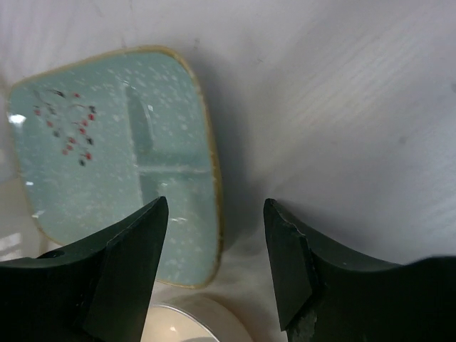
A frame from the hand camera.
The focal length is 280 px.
The pale teal plate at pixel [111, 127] is positioned to the gripper's left.
The forward offset of the pale teal plate from the gripper's fingertips along the gripper's pointing direction is 0.067 m.
